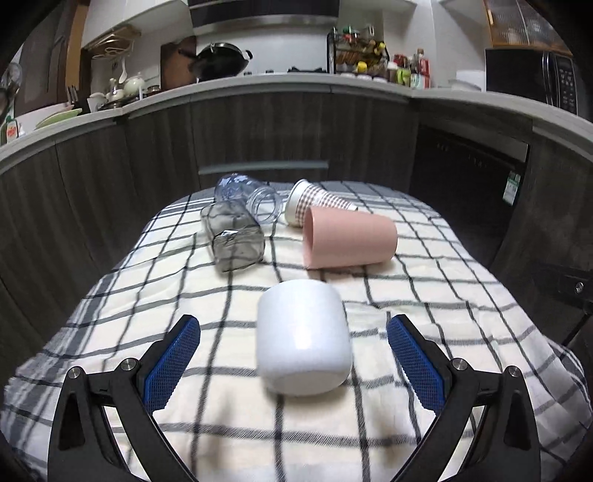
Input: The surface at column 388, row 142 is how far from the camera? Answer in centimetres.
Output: Approx. 87.3 centimetres.
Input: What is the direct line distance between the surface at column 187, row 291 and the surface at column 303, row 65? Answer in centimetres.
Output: Approx. 148.2 centimetres.
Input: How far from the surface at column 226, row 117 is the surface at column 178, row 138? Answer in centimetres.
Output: Approx. 24.3 centimetres.
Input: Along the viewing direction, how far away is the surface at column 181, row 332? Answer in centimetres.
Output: Approx. 8.7 centimetres.
